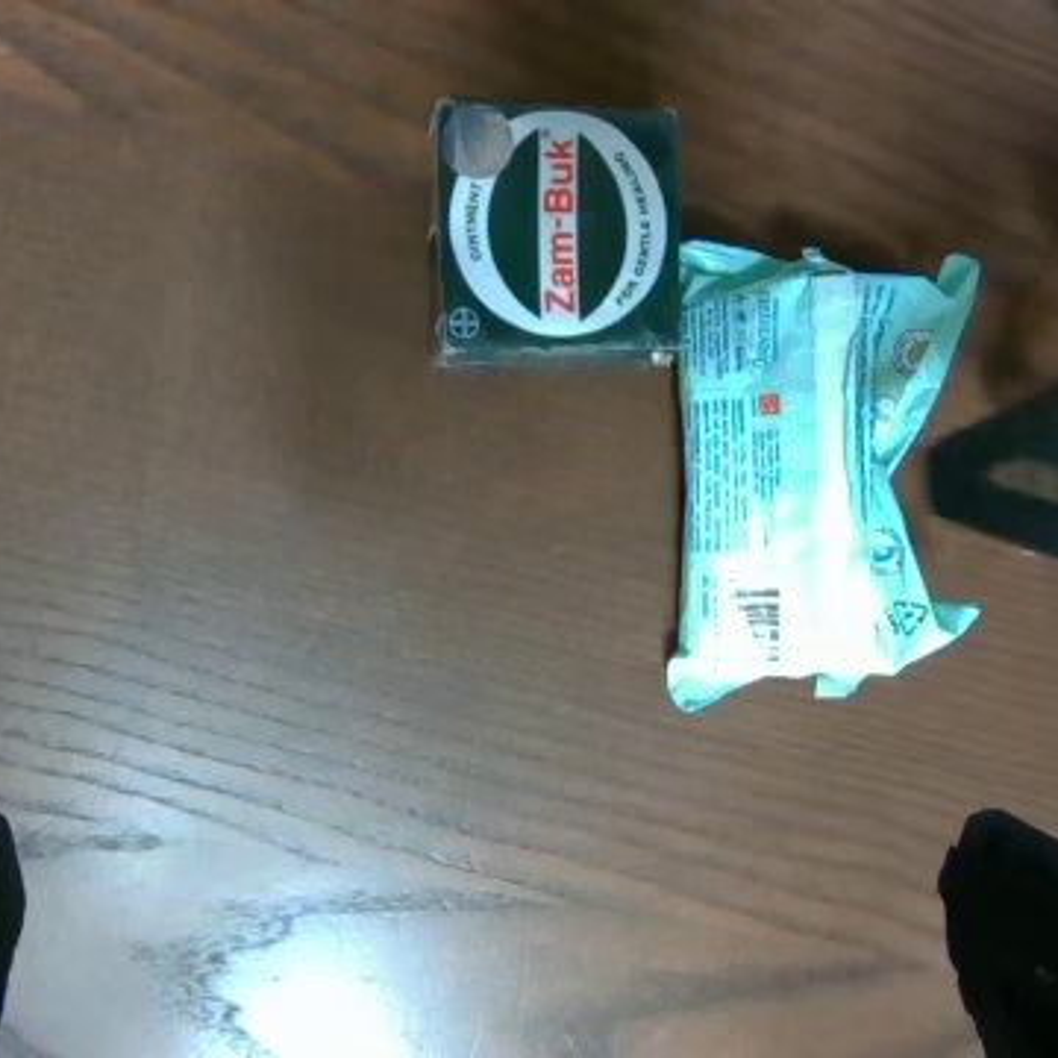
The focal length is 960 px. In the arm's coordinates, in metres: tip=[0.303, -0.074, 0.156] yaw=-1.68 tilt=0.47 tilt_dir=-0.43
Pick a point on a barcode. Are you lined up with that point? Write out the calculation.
Barcode: at (753, 601)
Where the gripper would land: (374, 648)
Offset right in the image: about 0.093 m
Offset up in the image: about 0.015 m
Image right, in the arm's axes = (cos(yaw), sin(yaw)) = (cos(-1.68), sin(-1.68)) = (-0.109, -0.994)
Image up, in the arm's axes = (-sin(yaw), cos(yaw)) = (0.994, -0.109)
Move = offset right * image right + offset up * image up = 0.093 * (-0.109, -0.994) + 0.015 * (0.994, -0.109) = (0.005, -0.094) m
Goal = tip + move = (0.303, -0.074) + (0.005, -0.094) = (0.308, -0.168) m
Length of the move = sqrt(0.005^2 + (-0.094)^2) = 0.094 m
Lined up (within 0.02 m)? 0.094 >= 0.02, so no
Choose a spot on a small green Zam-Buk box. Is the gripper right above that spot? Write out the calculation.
Small green Zam-Buk box: at (559, 174)
Where the gripper would land: (374, 648)
Offset right in the image: about 0.042 m
Offset up in the image: about 0.121 m
Image right, in the arm's axes = (cos(yaw), sin(yaw)) = (cos(-1.68), sin(-1.68)) = (-0.109, -0.994)
Image up, in the arm's axes = (-sin(yaw), cos(yaw)) = (0.994, -0.109)
Move = offset right * image right + offset up * image up = 0.042 * (-0.109, -0.994) + 0.121 * (0.994, -0.109) = (0.116, -0.055) m
Goal = tip + move = (0.303, -0.074) + (0.116, -0.055) = (0.419, -0.129) m
Length of the move = sqrt(0.116^2 + (-0.055)^2) = 0.128 m
Lined up (within 0.02 m)? 0.128 >= 0.02, so no
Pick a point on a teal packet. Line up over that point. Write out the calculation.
Teal packet: at (818, 339)
Where the gripper would land: (374, 648)
Offset right in the image: about 0.112 m
Offset up in the image: about 0.083 m
Image right, in the arm's axes = (cos(yaw), sin(yaw)) = (cos(-1.68), sin(-1.68)) = (-0.109, -0.994)
Image up, in the arm's axes = (-sin(yaw), cos(yaw)) = (0.994, -0.109)
Move = offset right * image right + offset up * image up = 0.112 * (-0.109, -0.994) + 0.083 * (0.994, -0.109) = (0.070, -0.120) m
Goal = tip + move = (0.303, -0.074) + (0.070, -0.120) = (0.373, -0.194) m
Length of the move = sqrt(0.070^2 + (-0.120)^2) = 0.139 m
Lined up already (within 0.02 m)? 0.139 >= 0.02, so no
